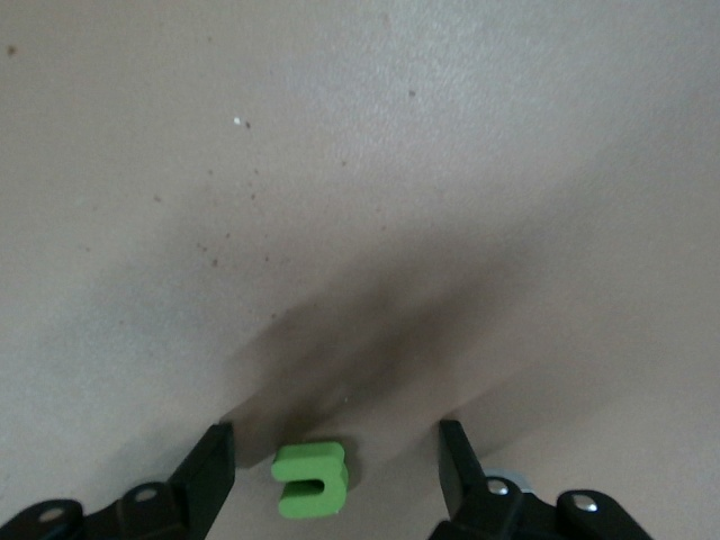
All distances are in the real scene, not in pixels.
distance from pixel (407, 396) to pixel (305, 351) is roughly 38 mm
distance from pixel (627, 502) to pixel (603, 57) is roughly 148 mm
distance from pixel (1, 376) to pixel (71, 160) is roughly 79 mm
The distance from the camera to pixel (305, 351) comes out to 145 mm.
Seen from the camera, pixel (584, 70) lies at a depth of 126 mm.
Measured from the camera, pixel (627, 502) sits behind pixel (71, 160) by 20 mm.
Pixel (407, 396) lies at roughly 147 mm from the camera.
